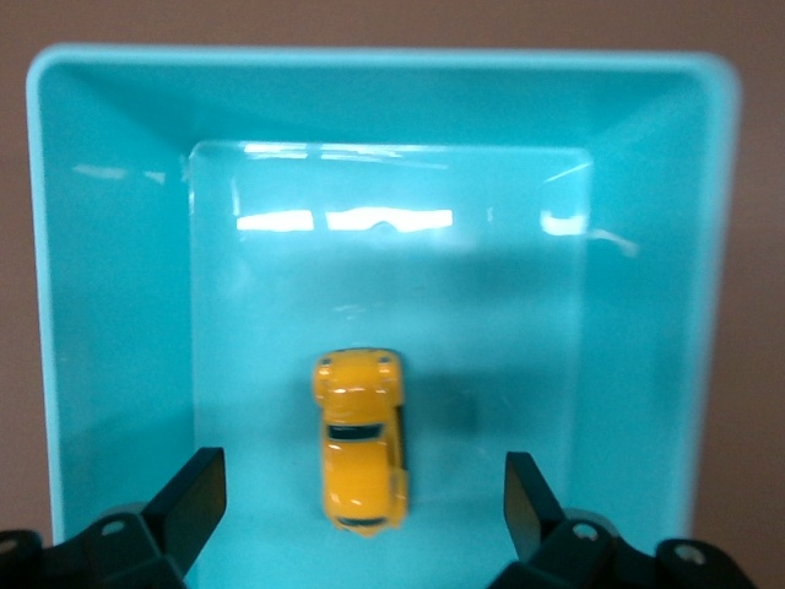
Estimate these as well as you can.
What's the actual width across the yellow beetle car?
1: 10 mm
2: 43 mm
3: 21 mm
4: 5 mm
2: 43 mm
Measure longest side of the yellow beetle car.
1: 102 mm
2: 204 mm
1: 102 mm
